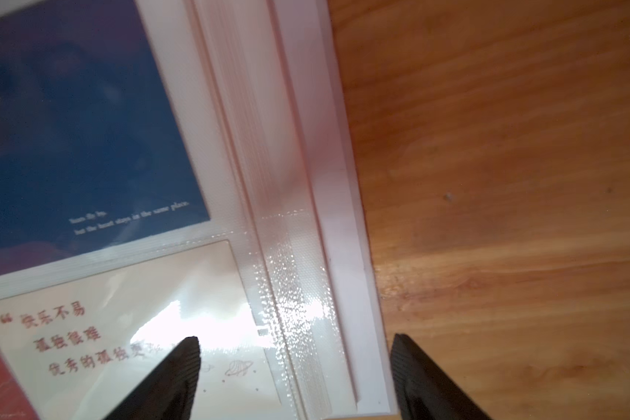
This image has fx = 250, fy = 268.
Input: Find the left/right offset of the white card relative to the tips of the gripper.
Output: 10.1 centimetres to the left.
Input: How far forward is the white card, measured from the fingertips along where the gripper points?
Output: 3.1 centimetres.
